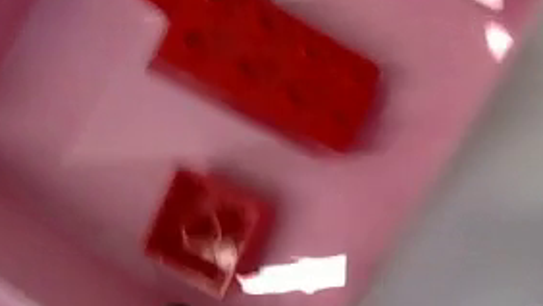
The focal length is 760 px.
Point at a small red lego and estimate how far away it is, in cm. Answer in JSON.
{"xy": [233, 45], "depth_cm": 22.9}
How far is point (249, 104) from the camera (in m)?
0.232
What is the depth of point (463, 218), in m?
0.255
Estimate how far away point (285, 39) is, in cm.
23.4
